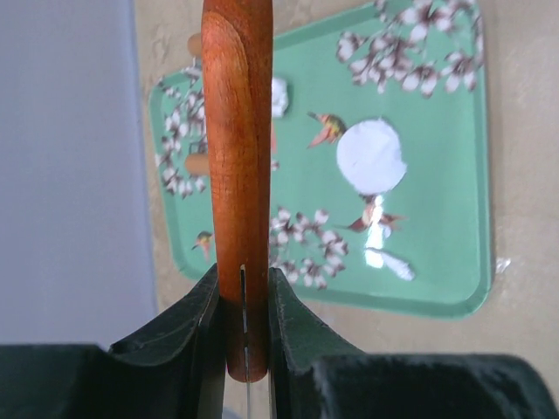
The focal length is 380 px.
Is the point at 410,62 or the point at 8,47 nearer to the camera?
the point at 410,62

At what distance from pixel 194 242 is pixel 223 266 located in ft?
1.634

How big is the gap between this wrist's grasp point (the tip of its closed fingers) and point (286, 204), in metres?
0.323

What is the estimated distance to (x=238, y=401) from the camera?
59.7cm

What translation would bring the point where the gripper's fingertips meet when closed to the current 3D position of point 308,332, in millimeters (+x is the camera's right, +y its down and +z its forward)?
(18, 1, -66)

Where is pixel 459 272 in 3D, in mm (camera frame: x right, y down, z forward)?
(174, 61, 365)

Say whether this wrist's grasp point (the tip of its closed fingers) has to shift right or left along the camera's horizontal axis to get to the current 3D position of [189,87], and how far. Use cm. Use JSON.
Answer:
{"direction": "left", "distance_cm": 11.5}

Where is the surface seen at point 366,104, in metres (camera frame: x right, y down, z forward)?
(0.088, -0.107, 0.386)

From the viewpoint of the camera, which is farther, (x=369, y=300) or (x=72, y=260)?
(x=72, y=260)

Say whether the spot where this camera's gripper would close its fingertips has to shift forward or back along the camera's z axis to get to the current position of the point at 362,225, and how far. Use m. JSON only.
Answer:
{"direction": "forward", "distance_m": 0.266}

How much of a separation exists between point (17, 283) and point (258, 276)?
0.553 metres

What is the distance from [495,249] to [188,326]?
340 mm

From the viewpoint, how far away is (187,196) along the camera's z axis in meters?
0.573

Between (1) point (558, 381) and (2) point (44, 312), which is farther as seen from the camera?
(2) point (44, 312)

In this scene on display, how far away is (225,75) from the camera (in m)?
0.075

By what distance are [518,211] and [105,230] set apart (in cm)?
57.5

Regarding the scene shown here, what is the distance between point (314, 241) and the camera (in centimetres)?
45.4

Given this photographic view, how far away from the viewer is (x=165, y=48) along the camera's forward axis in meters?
0.547

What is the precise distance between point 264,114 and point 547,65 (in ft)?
1.053

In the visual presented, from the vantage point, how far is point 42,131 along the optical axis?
51.4 centimetres

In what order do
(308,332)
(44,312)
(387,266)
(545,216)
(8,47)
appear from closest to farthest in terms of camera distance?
(308,332)
(545,216)
(387,266)
(8,47)
(44,312)

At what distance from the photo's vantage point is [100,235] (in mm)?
608

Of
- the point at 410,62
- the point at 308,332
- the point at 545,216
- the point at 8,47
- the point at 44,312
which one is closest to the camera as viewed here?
the point at 308,332

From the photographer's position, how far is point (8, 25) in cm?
46.5

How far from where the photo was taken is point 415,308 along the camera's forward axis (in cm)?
39.0

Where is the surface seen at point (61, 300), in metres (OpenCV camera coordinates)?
(-0.338, 0.141, 0.567)

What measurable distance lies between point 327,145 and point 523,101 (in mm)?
183
